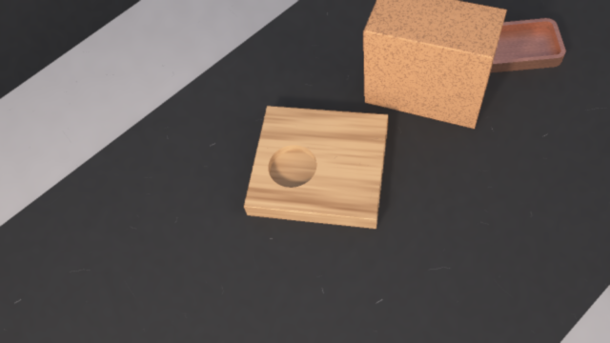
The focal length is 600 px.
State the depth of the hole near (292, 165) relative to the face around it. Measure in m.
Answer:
0.009 metres
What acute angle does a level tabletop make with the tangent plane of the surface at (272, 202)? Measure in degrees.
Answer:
0°
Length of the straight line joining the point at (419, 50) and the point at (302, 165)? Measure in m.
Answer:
0.126 metres
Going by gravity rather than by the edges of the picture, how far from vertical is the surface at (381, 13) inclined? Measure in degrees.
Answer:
90°
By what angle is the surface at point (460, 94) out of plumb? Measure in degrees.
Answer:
0°
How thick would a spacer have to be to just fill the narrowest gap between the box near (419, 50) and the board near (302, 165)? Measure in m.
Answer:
0.017 metres
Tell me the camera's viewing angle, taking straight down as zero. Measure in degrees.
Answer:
30°
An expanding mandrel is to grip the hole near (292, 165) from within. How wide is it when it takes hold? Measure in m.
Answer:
0.038 metres
